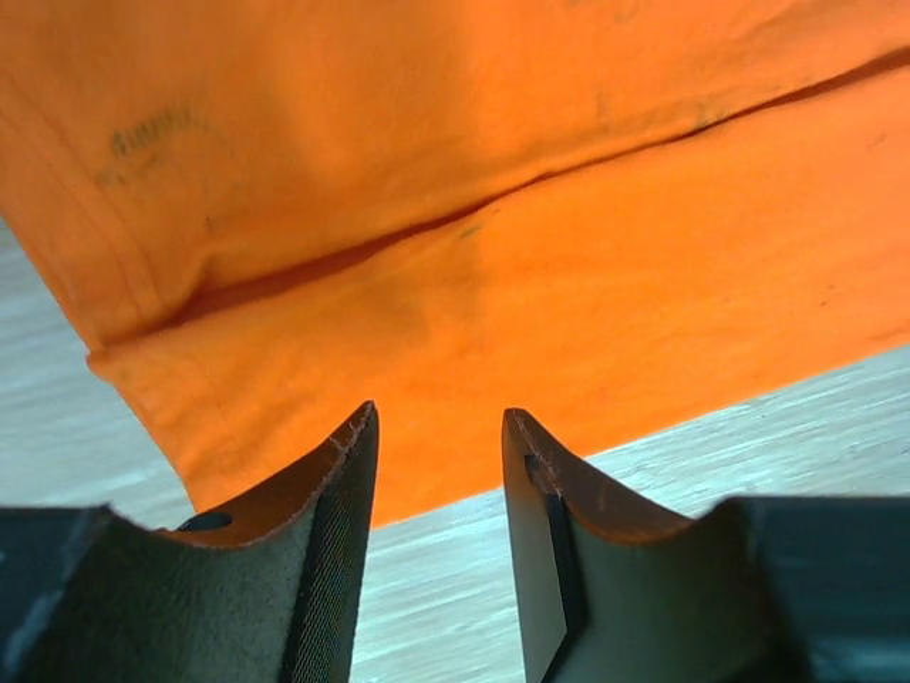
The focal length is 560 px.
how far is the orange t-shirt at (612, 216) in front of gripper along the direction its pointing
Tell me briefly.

Around 6.0 cm to go.

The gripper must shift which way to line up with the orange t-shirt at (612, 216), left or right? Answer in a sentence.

For the orange t-shirt at (612, 216), it's right.

